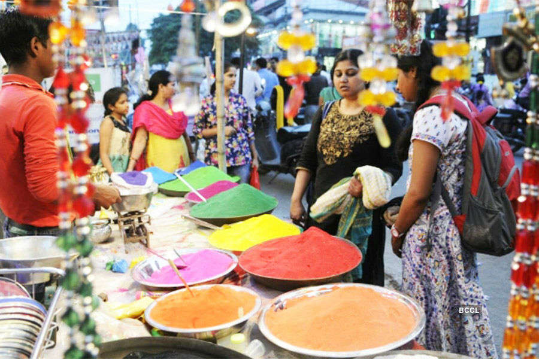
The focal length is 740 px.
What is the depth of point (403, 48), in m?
1.767
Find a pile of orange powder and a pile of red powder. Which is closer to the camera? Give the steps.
Pile of orange powder: pixel (342, 320), depth ≈ 213.6 cm
Pile of red powder: pixel (302, 256), depth ≈ 254.1 cm
Depths: 213.6 < 254.1
Answer: pile of orange powder
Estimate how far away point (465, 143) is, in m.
2.610
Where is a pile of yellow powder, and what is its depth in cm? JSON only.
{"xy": [251, 232], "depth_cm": 294.2}
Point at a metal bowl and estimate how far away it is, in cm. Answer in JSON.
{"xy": [301, 282], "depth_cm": 239.0}
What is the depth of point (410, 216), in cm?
273.9
